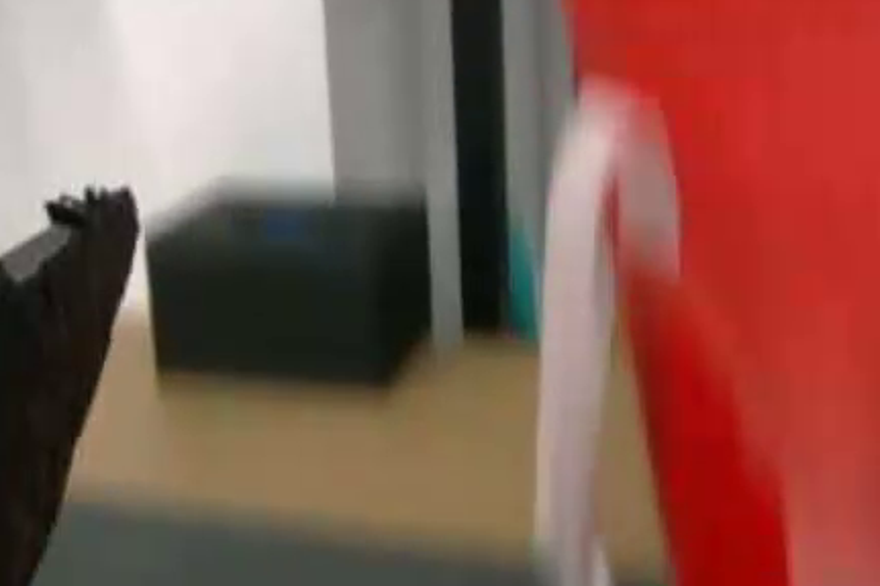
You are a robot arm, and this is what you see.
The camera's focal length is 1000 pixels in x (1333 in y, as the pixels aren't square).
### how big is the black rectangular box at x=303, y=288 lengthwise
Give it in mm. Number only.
225

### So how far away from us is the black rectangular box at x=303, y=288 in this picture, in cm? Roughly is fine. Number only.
76

